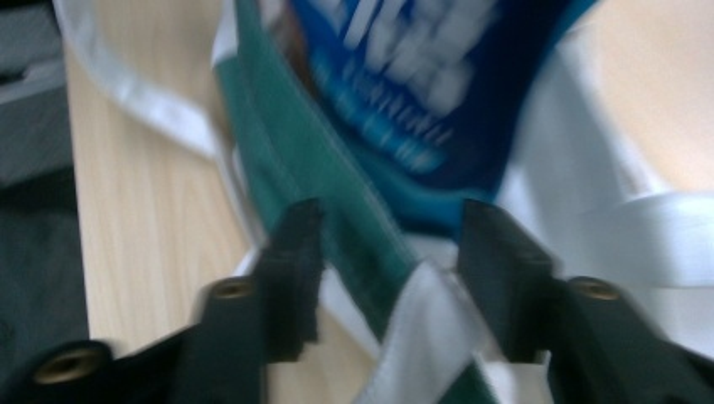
What's the camera depth reading for pixel <708, 157>?
22.3 centimetres.
What's the camera depth reading for pixel <122, 37>?
27.7 centimetres.
What's the camera depth reading for pixel <238, 140>?
22.4 centimetres.
What's the camera depth reading for pixel <273, 297>?
7.3 centimetres.
What's the camera depth reading for pixel <613, 128>?
23.3 centimetres.
What's the camera depth reading for pixel <246, 207>?
21.5 centimetres.
